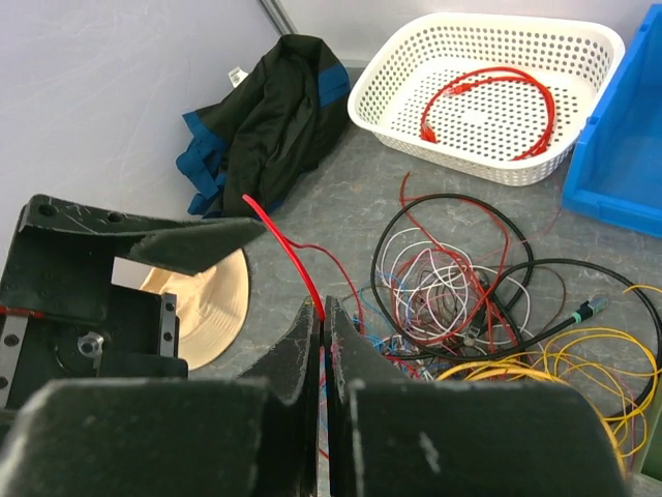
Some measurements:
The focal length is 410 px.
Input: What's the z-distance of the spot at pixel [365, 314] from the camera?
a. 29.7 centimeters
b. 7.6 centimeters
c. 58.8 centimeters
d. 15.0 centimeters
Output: c
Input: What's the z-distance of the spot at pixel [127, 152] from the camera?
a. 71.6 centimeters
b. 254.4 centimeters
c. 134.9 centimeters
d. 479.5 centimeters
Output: a
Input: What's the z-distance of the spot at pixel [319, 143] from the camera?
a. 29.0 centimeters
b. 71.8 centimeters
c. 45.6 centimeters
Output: b
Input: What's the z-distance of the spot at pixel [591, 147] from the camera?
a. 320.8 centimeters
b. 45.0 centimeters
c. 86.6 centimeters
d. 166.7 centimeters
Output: b
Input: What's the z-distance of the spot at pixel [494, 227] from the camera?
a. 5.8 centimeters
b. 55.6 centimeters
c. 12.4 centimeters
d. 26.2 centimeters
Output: b
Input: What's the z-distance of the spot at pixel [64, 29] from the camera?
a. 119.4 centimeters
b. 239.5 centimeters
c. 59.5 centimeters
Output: c
